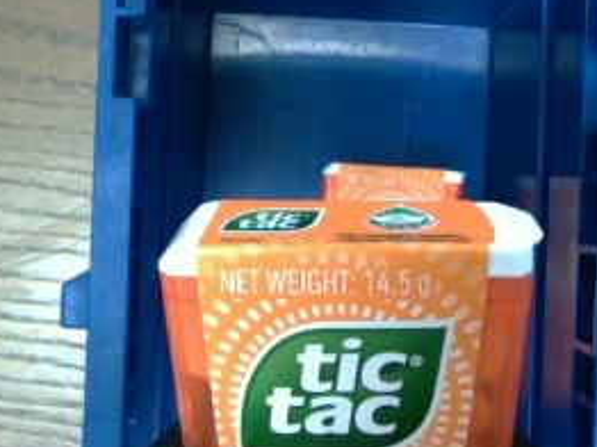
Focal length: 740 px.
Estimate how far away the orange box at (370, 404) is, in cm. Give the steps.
Real span ≈ 3.6 cm
Opposite edges: (178, 404), (516, 404)
Apparent span = 516 − 178 = 338 px
Distance from the camera = focal length × real span / apparent span = 740 × 3.6 / 338 = 7.9 cm
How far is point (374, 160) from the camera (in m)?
0.212
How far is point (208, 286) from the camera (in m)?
0.074
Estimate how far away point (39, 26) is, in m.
0.213
